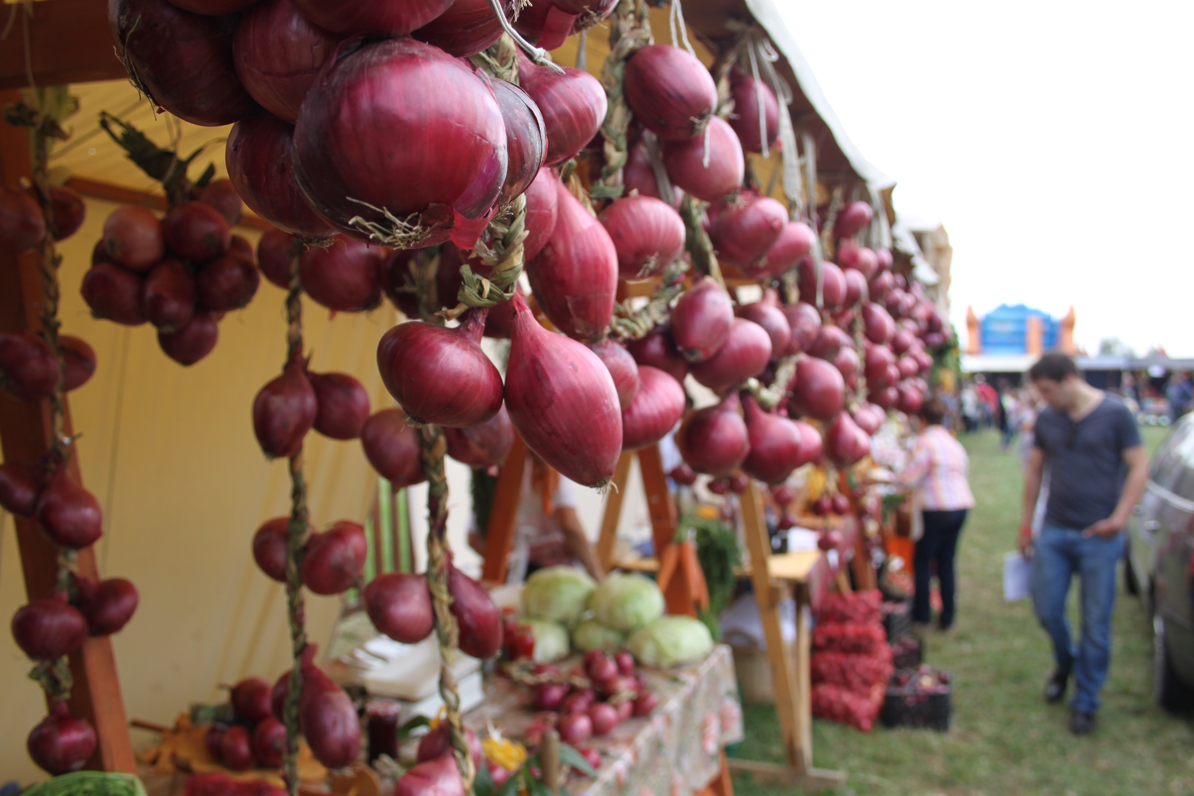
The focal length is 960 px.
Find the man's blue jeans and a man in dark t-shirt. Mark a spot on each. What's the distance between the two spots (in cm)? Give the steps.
Man's blue jeans: pixel (1095, 604), depth ≈ 449.4 cm
Man in dark t-shirt: pixel (1081, 521), depth ≈ 450.2 cm
Offset in the image plane ≈ 39.0 cm
Depth offset = 450.2 - 449.4 = 0.8 cm
Straight-line distance = √(offset in the image plane² + depth offset²) = √(39.0² + 0.8²) = 39.0 cm
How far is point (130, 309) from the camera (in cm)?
205.2
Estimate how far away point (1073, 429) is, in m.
4.554
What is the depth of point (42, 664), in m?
2.052
